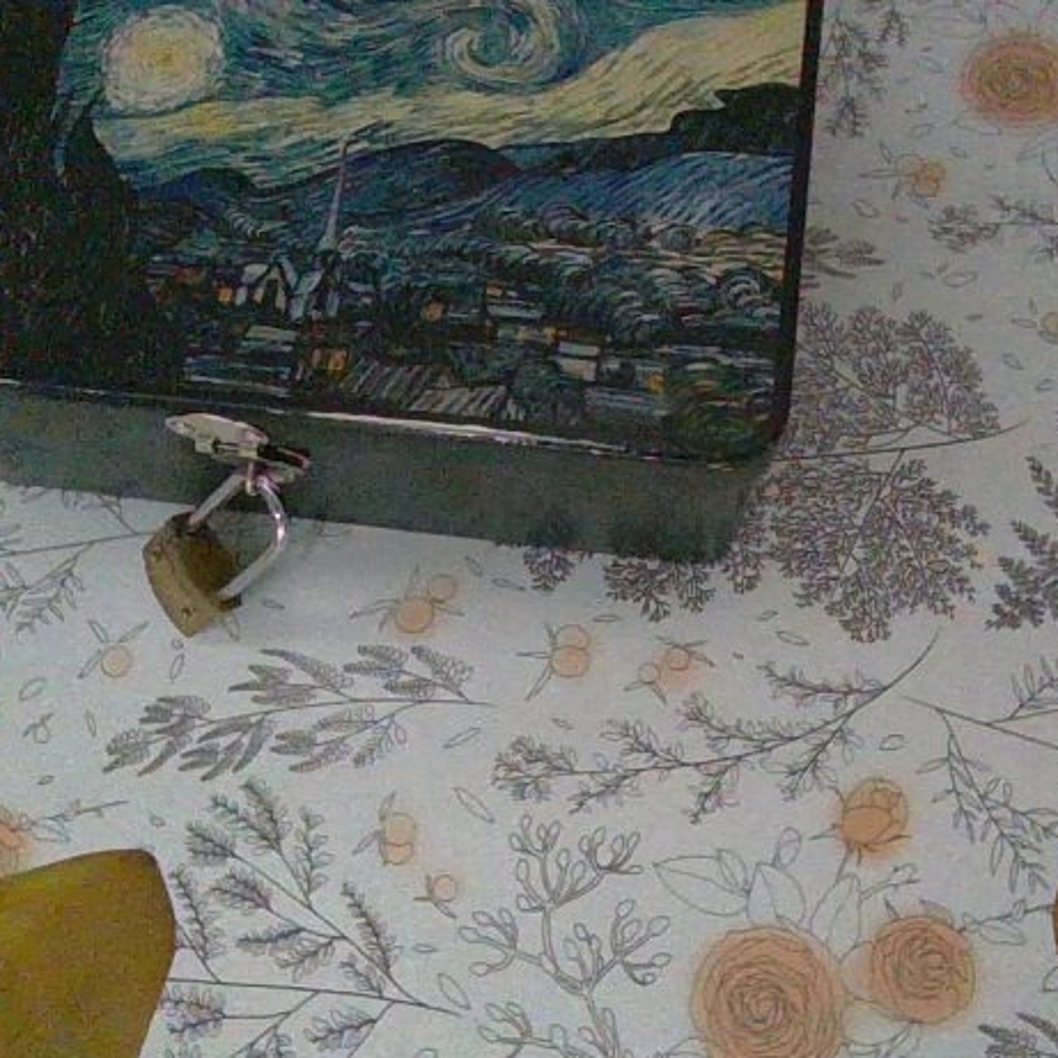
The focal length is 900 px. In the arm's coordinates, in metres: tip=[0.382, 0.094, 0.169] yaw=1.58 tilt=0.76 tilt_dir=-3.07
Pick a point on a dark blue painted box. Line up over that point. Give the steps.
Dark blue painted box: at (391, 230)
Going straight down, the gripper lands at: (644, 862)
Offset right in the picture ≈ -0.050 m
Offset up in the picture ≈ 0.136 m
Picture right, in the arm's axes = (cos(yaw), sin(yaw)) = (cos(1.58), sin(1.58)) = (-0.009, 1.000)
Picture up, in the arm's axes = (-sin(yaw), cos(yaw)) = (-1.000, -0.009)
Move = offset right × picture right + offset up × picture up = -0.050 × (-0.009, 1.000) + 0.136 × (-1.000, -0.009) = (-0.136, -0.051) m
New position = tip + move = (0.382, 0.094) + (-0.136, -0.051) = (0.246, 0.043) m
Distance to move = √((-0.136)² + (-0.051)²) = 0.145 m
Lined up before the move (within 0.02 m)? 0.145 ≥ 0.02, so no
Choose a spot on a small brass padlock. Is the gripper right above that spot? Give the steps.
Small brass padlock: at (196, 574)
Going straight down, the gripper lands at: (644, 862)
Offset right in the picture ≈ -0.118 m
Offset up in the picture ≈ 0.077 m
Picture right, in the arm's axes = (cos(yaw), sin(yaw)) = (cos(1.58), sin(1.58)) = (-0.009, 1.000)
Picture up, in the arm's axes = (-sin(yaw), cos(yaw)) = (-1.000, -0.009)
Move = offset right × picture right + offset up × picture up = -0.118 × (-0.009, 1.000) + 0.077 × (-1.000, -0.009) = (-0.076, -0.119) m
New position = tip + move = (0.382, 0.094) + (-0.076, -0.119) = (0.306, -0.025) m
Distance to move = √((-0.076)² + (-0.119)²) = 0.141 m
Lined up (within 0.02 m)? 0.141 ≥ 0.02, so no
